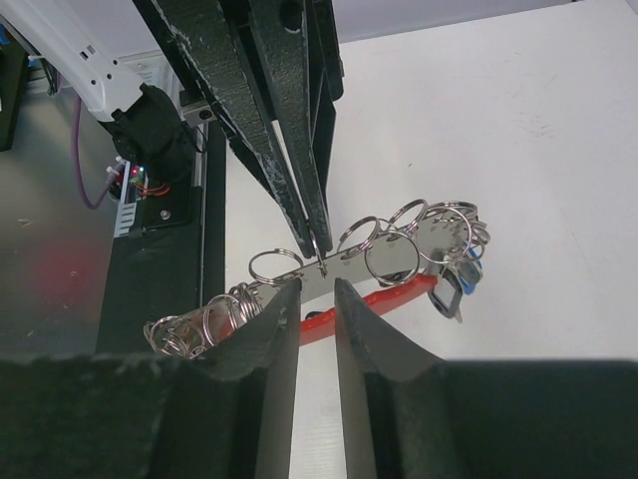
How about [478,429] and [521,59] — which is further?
[521,59]

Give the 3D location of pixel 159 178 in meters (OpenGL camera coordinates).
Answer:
(-0.236, 0.098, -0.568)

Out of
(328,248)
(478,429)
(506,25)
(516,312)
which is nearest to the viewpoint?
(478,429)

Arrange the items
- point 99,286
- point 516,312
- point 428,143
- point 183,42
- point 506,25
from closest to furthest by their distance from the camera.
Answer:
point 183,42 < point 516,312 < point 99,286 < point 428,143 < point 506,25

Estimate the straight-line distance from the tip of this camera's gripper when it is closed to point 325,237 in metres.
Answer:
0.022

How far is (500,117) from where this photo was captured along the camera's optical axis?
57.7cm

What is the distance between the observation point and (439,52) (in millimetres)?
651

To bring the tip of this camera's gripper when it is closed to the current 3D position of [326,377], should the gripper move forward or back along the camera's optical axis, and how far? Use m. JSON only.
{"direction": "forward", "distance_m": 0.288}

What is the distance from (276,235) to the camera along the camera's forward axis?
0.530 metres

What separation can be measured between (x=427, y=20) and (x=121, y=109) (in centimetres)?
58.4

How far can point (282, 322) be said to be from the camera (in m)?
0.101

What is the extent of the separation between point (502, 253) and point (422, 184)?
0.463 feet

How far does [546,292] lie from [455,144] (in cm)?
24.1

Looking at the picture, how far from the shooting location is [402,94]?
0.619m

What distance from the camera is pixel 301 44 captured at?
132 millimetres

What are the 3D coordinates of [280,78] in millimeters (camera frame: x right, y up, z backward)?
(-14, 58, -134)

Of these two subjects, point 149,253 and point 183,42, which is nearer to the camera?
point 183,42

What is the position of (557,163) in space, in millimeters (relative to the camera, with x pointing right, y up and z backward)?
(327, 112, -532)

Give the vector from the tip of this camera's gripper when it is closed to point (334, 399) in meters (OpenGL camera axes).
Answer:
(0.017, -0.152, -0.276)

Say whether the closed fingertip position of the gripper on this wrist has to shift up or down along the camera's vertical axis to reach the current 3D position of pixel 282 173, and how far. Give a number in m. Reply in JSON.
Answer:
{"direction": "up", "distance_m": 0.044}

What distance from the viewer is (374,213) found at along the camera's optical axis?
1.733 ft

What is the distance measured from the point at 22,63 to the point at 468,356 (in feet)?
3.051

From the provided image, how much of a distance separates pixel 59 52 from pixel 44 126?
361 mm

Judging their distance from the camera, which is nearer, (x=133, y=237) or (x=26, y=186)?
(x=133, y=237)

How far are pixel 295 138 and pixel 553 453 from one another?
127mm

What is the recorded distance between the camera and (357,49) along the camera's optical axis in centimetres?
68.0

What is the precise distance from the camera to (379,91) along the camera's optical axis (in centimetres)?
62.8
